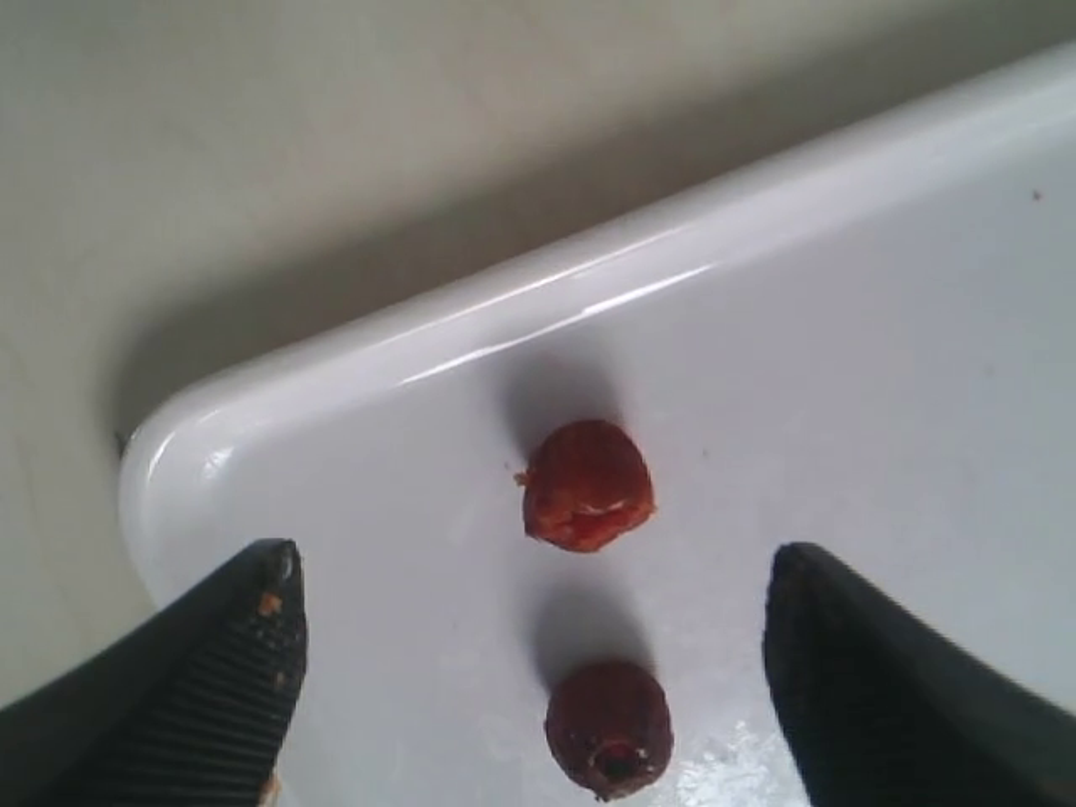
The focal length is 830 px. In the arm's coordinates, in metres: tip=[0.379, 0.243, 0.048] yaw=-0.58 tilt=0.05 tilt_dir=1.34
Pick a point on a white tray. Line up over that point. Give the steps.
White tray: at (875, 271)
Spot straight below the gripper: (533, 443)
Offset right in the image ~ 0.069 m
Offset up in the image ~ 0.036 m
Image right, in the arm's axes = (cos(yaw), sin(yaw)) = (cos(-0.58), sin(-0.58)) = (0.836, -0.548)
Image up, in the arm's axes = (-sin(yaw), cos(yaw)) = (0.548, 0.836)
Move = offset right * image right + offset up * image up = 0.069 * (0.836, -0.548) + 0.036 * (0.548, 0.836) = (0.077, -0.008) m
Target = tip + move = (0.379, 0.243) + (0.077, -0.008) = (0.456, 0.235) m
Length of the move = sqrt(0.077**2 + (-0.008)**2) = 0.077 m
Lined up before the move (within 0.02 m)? 0.077 >= 0.02, so no
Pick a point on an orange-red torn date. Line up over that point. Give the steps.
Orange-red torn date: at (585, 483)
Spot straight below the gripper: (533, 443)
Offset right in the image ~ 0.010 m
Offset up in the image ~ -0.003 m
Image right, in the arm's axes = (cos(yaw), sin(yaw)) = (cos(-0.58), sin(-0.58)) = (0.836, -0.548)
Image up, in the arm's axes = (-sin(yaw), cos(yaw)) = (0.548, 0.836)
Move = offset right * image right + offset up * image up = 0.010 * (0.836, -0.548) + (-0.003) * (0.548, 0.836) = (0.007, -0.008) m
Target = tip + move = (0.379, 0.243) + (0.007, -0.008) = (0.386, 0.235) m
Length of the move = sqrt(0.007**2 + (-0.008)**2) = 0.011 m
Lined up before the move (within 0.02 m)? 0.011 < 0.02, so yes
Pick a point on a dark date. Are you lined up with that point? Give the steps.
Dark date: at (609, 728)
Spot straight below the gripper: (533, 443)
Offset right in the image ~ 0.018 m
Offset up in the image ~ -0.061 m
Image right, in the arm's axes = (cos(yaw), sin(yaw)) = (cos(-0.58), sin(-0.58)) = (0.836, -0.548)
Image up, in the arm's axes = (-sin(yaw), cos(yaw)) = (0.548, 0.836)
Move = offset right * image right + offset up * image up = 0.018 * (0.836, -0.548) + (-0.061) * (0.548, 0.836) = (-0.018, -0.061) m
Target = tip + move = (0.379, 0.243) + (-0.018, -0.061) = (0.361, 0.182) m
Length of the move = sqrt((-0.018)**2 + (-0.061)**2) = 0.064 m
Lined up (within 0.02 m)? 0.064 >= 0.02, so no
